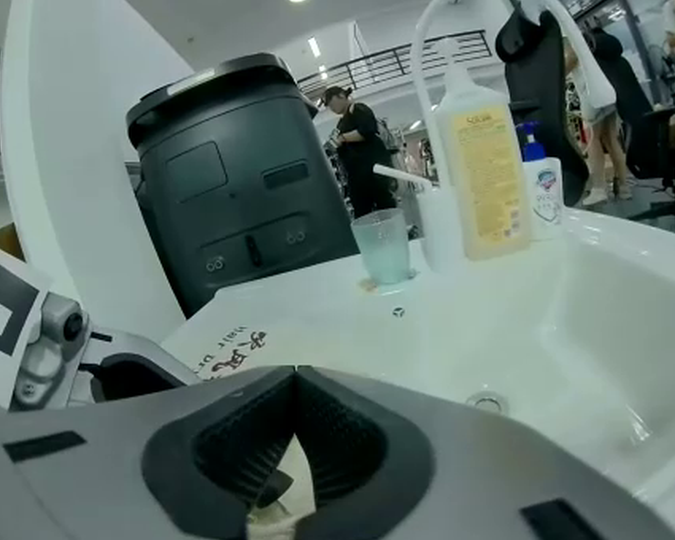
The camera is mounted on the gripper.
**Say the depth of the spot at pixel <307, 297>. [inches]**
15 inches

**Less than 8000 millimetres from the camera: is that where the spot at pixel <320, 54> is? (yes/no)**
yes

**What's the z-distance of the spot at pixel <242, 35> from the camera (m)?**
3.50 metres

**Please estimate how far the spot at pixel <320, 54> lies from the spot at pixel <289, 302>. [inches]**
253 inches

